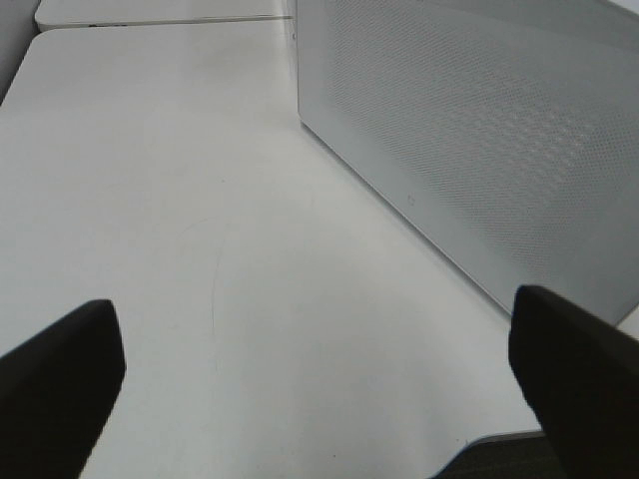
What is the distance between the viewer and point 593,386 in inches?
3.58

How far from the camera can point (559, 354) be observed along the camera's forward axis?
10.1 centimetres

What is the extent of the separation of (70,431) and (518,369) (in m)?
0.099

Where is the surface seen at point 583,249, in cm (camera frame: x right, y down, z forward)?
(16.1, 2.0, 30.1)

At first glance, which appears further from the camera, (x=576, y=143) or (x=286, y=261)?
(x=286, y=261)

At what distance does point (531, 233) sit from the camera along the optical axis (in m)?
0.331

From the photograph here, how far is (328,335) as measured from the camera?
387 mm

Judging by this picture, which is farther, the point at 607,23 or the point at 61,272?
the point at 61,272

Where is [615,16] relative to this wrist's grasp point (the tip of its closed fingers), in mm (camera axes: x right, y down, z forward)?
(136, -123, 105)

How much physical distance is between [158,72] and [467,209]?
0.428 m

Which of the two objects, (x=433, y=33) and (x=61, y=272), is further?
(x=61, y=272)

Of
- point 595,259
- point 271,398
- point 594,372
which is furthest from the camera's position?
point 271,398

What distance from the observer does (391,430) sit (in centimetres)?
34.3

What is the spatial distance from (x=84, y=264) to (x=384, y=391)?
274 millimetres

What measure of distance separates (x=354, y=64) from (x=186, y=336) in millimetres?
261

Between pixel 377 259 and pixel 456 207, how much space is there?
3.41 inches

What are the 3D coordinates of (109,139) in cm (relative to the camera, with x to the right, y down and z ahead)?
(-22.4, -8.4, 53.4)

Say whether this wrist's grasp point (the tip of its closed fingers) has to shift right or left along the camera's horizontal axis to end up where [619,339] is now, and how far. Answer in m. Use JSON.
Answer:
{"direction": "right", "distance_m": 0.056}

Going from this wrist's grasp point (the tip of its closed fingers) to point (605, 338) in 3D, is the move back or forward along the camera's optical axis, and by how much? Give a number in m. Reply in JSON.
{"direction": "back", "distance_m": 0.029}

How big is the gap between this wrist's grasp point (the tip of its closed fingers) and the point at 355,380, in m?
0.261

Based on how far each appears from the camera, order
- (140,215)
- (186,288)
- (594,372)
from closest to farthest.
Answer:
(594,372)
(186,288)
(140,215)

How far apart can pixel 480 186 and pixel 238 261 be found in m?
0.211

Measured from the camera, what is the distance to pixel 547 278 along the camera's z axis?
33.7 centimetres

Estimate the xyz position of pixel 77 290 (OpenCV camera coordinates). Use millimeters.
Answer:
(-200, 61, 413)

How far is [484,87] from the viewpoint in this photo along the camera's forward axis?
30.9cm

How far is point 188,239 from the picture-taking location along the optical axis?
447mm

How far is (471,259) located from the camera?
403 mm
